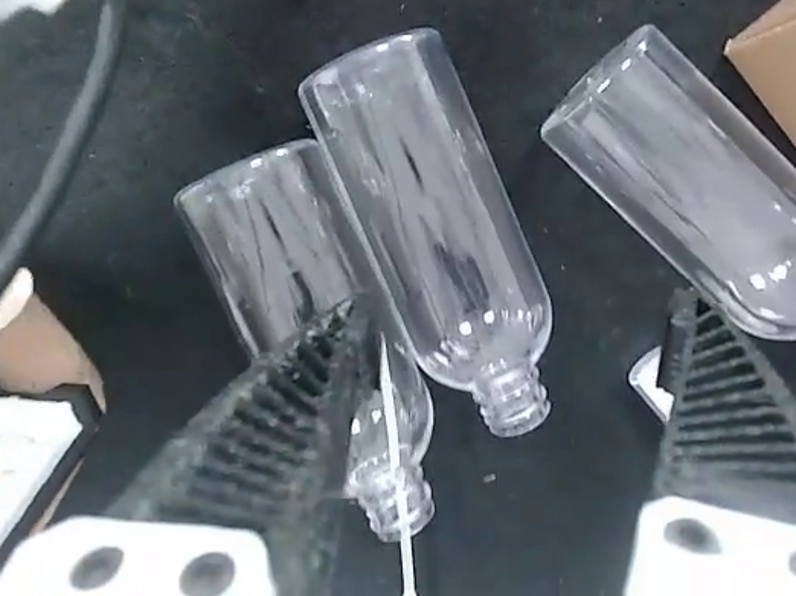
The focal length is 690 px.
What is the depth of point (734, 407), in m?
0.095
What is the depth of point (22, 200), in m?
0.205
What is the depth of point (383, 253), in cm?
18.2
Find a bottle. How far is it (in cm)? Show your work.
Location: (645, 130)
Opposite edges: (677, 268), (785, 161)
Apparent size = √((785 - 677)² + (268 - 161)²) = 152 px
True size ≈ 4.2 cm
Distance = focal length · true size / apparent size = 690 · 4.2 / 152 = 19.1 cm
